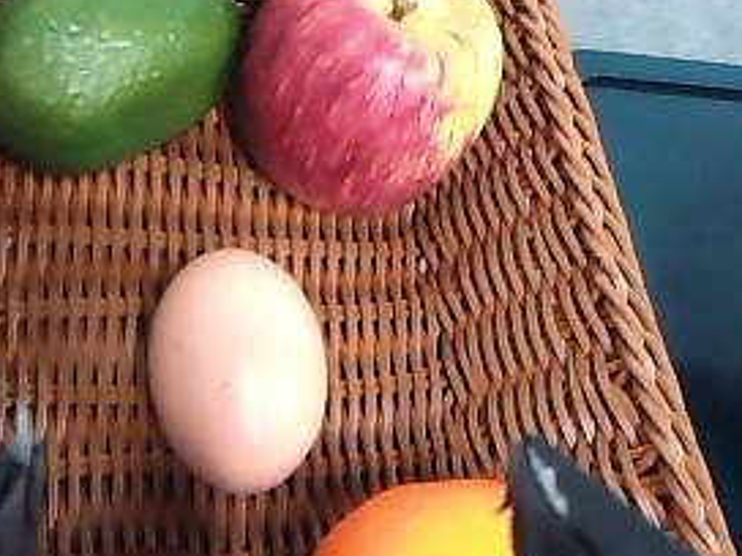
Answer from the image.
The egg measures 1.7in across.
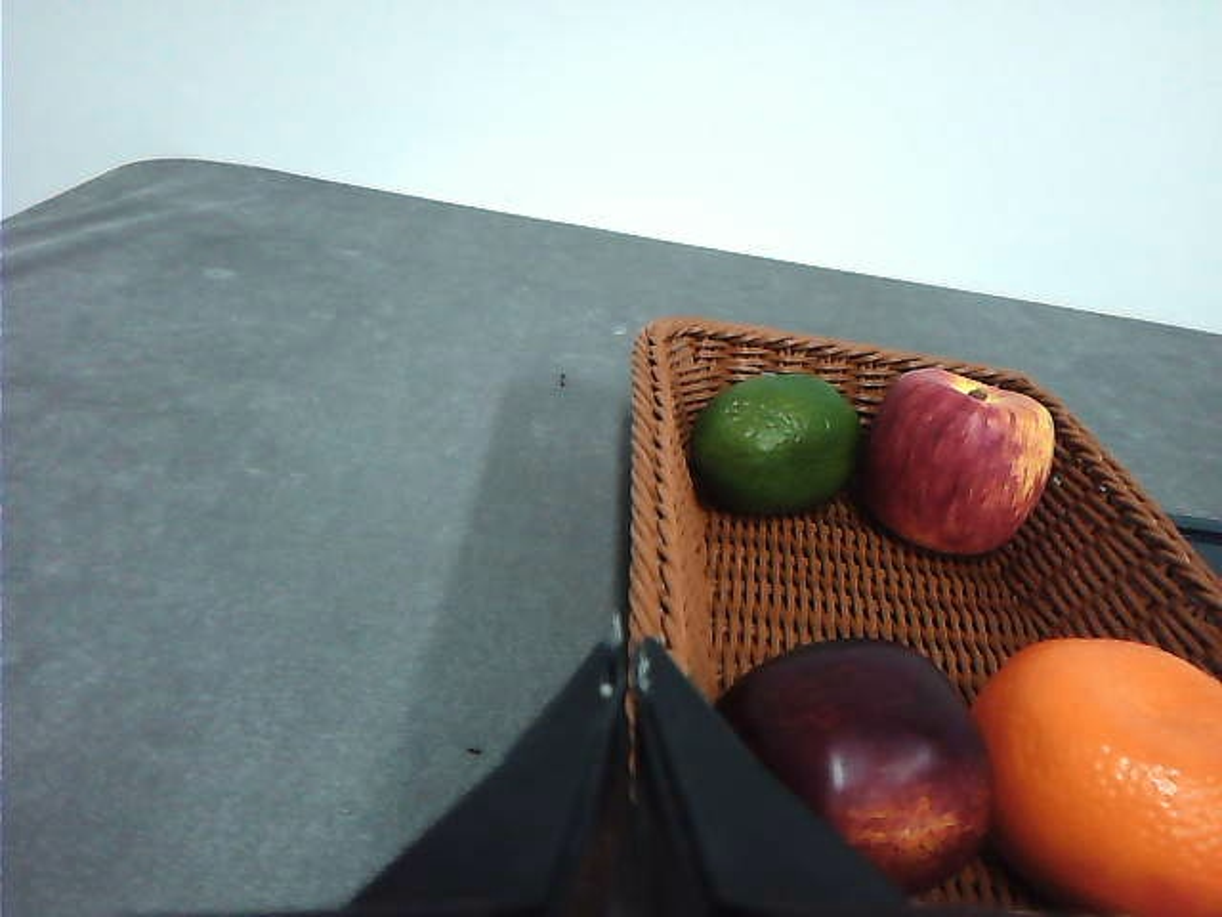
The green fruit measures 2.7in across.
